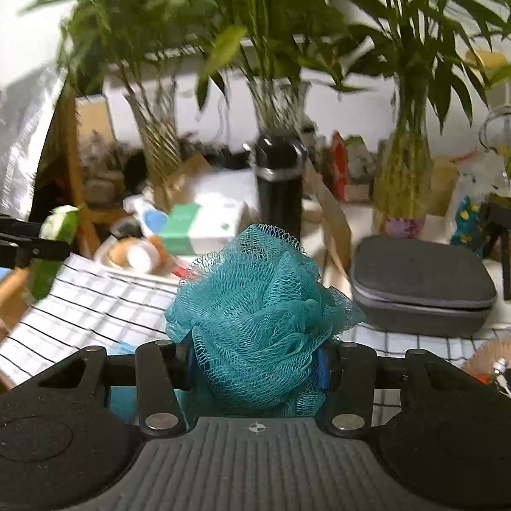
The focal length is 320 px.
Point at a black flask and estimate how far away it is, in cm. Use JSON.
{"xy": [280, 152], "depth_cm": 37.0}
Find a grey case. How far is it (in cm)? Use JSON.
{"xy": [410, 286], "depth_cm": 36.9}
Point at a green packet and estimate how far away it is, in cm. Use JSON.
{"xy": [59, 226], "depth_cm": 25.6}
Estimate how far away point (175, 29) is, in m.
0.45
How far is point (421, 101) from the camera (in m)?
0.42
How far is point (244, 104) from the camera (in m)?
1.05
